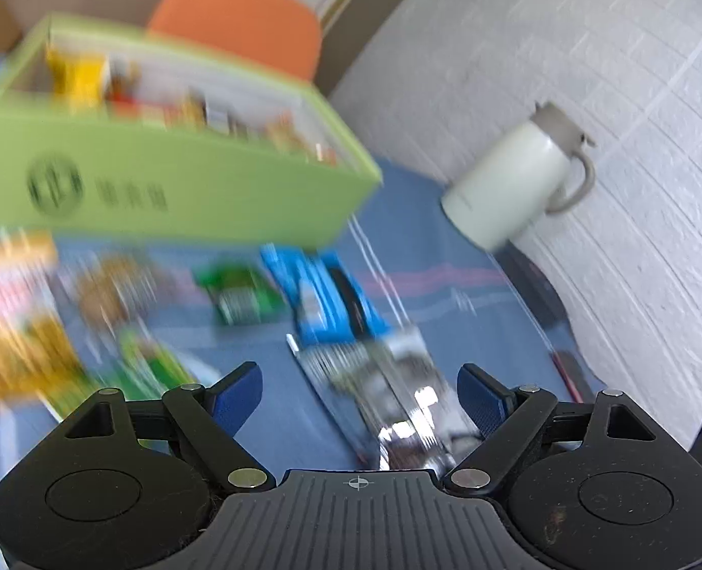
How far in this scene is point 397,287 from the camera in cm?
38.3

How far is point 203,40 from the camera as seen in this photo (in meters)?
0.544

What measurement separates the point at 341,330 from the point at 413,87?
2.714 ft

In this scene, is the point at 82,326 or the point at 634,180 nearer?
the point at 82,326

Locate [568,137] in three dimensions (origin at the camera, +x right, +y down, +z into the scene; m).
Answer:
(0.333, -0.228, 0.482)

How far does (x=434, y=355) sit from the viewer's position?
343 millimetres

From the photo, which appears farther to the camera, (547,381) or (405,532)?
(547,381)

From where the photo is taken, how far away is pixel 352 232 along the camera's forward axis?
1.326 ft

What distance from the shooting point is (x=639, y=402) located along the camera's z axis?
465 mm

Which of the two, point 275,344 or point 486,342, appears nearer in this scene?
point 275,344

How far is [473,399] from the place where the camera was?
0.408 ft

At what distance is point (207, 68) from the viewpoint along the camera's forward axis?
0.972 ft

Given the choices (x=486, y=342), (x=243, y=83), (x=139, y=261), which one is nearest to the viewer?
(x=139, y=261)

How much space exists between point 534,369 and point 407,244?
9.18 inches

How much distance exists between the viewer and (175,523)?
46mm

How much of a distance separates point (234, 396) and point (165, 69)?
0.310 metres

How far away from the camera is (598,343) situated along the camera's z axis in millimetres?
535

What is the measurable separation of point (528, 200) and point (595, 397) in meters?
0.331

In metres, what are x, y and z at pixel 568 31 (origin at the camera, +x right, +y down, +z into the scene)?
(0.441, -0.521, 0.549)

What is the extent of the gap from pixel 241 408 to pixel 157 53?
0.314 metres

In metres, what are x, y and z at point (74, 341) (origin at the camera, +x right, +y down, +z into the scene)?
(-0.151, 0.031, 0.165)

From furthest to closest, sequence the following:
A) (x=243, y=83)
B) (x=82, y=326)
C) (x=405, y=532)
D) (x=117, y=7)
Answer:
(x=117, y=7), (x=243, y=83), (x=82, y=326), (x=405, y=532)

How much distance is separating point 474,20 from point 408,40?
0.218m
